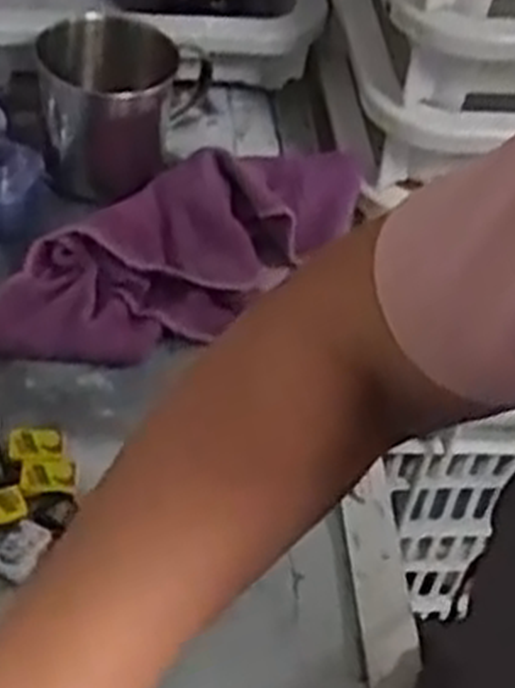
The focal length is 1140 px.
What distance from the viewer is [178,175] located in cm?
65.2

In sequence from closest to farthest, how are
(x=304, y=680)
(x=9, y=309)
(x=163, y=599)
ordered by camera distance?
(x=163, y=599), (x=304, y=680), (x=9, y=309)

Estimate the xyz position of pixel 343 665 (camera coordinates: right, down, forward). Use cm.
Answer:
(3.6, 13.6, 50.0)

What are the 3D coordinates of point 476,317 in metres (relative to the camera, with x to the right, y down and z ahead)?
(0.066, -0.008, 0.350)

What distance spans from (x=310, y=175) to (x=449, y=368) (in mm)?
329

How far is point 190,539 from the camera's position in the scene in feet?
1.26

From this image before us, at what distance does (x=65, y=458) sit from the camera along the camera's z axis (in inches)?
21.21

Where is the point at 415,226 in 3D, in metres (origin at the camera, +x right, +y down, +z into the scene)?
(0.052, -0.039, 0.375)

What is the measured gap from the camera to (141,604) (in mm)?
372

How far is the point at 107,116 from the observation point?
630mm

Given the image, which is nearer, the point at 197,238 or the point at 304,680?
the point at 304,680

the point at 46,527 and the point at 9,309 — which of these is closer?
the point at 46,527

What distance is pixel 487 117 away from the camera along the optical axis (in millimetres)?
636

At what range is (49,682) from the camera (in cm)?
35.5

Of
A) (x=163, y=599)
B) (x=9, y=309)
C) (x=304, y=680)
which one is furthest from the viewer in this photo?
(x=9, y=309)

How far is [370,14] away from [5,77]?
9.38 inches

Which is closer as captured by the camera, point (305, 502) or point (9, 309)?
point (305, 502)

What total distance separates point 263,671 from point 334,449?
137 millimetres

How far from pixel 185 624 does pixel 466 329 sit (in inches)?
5.19

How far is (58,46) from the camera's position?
0.66 m

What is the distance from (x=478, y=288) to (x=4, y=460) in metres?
0.28

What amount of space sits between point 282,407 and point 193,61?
34.5 centimetres

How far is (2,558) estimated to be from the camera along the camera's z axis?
502 millimetres
